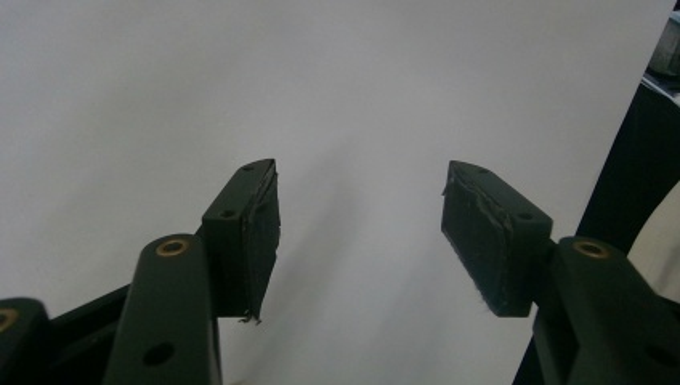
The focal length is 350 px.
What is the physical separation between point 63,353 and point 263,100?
0.436ft

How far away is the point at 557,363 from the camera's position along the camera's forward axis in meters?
0.066

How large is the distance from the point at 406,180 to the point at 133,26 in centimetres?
15.5

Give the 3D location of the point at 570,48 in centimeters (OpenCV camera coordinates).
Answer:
(14.6, -9.2, 21.9)

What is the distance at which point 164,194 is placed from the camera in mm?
151

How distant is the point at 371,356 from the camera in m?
0.148

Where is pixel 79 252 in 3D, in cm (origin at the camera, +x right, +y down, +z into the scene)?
(-10.5, 2.4, 13.9)

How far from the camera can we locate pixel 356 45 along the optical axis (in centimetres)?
19.0

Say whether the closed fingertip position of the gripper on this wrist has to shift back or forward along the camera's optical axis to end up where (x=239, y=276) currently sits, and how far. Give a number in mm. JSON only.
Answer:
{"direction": "back", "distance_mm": 29}

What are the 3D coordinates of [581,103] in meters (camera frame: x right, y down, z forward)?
(0.145, -0.054, 0.208)

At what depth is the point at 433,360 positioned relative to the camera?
0.152 meters

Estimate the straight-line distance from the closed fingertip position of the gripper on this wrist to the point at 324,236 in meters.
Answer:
0.058

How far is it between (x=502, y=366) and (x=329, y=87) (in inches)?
6.17

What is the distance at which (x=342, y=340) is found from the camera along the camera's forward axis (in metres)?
0.147

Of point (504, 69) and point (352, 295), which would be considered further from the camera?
point (504, 69)

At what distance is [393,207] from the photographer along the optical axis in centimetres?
16.8

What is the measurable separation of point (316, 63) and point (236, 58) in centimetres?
4.1

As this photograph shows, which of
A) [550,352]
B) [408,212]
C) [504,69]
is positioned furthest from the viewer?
[504,69]

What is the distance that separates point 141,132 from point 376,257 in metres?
0.120

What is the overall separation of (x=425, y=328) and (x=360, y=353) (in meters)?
0.032

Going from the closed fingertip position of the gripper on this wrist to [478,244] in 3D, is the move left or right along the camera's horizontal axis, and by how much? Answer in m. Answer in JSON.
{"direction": "right", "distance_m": 0.031}

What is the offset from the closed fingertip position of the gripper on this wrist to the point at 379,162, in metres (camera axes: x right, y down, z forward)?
(0.015, -0.010, 0.066)

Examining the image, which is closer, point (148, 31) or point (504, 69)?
point (148, 31)

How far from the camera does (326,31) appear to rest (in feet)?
0.621

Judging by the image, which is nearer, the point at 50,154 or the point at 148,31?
the point at 50,154

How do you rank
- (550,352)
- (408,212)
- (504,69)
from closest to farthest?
1. (550,352)
2. (408,212)
3. (504,69)

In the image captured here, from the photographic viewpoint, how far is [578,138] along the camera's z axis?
0.200m
